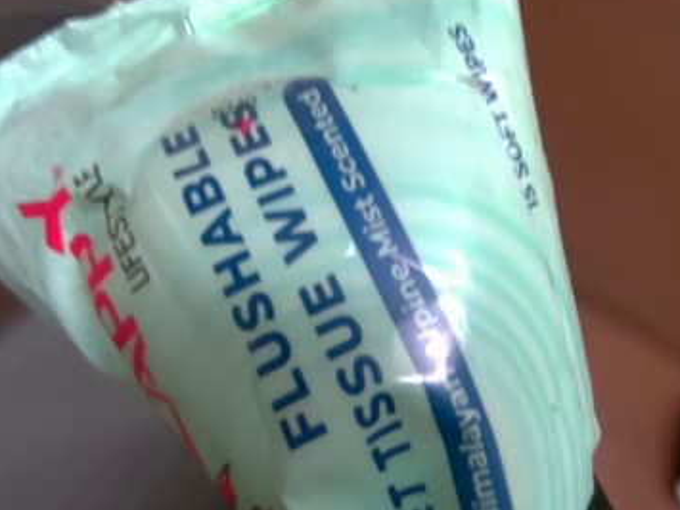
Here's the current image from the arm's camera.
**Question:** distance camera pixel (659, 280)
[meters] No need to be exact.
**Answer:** About 0.60 meters.

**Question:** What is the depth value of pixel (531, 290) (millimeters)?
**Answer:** It's 65 millimeters away.

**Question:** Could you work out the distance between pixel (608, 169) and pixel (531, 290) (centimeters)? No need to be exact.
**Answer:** It comes to 54 centimeters.

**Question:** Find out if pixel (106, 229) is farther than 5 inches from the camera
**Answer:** Nope.

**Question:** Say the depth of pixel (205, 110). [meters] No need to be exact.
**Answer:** Looks like 0.06 meters.

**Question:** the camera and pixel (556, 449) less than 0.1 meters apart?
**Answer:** Yep.

